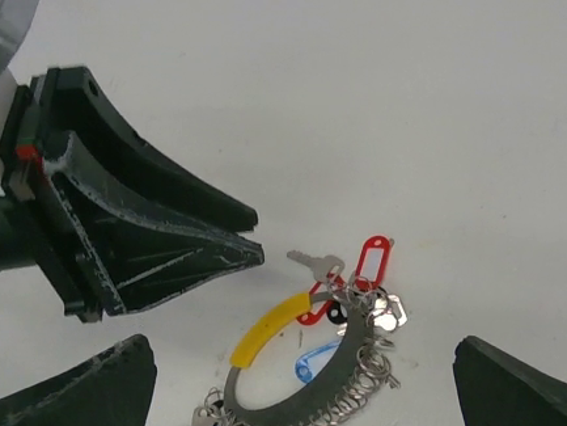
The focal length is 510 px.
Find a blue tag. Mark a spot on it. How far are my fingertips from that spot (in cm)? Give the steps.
Where the fingertips would meet: at (304, 347), depth ≈ 14.9 cm
Blue tag: at (312, 362), depth ≈ 38.2 cm
Ahead = object depth - fingertip depth = 38.2 - 14.9 = 23.3 cm
Right of the fingertips ≈ 0.3 cm
Down from the fingertips ≈ 3.9 cm
Straight-line distance = √(ahead² + right² + down²) = √(23.3² + 0.3² + 3.9²) = 23.6 cm
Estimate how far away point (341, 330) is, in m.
0.39
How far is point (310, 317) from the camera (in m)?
0.40
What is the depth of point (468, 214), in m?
0.39
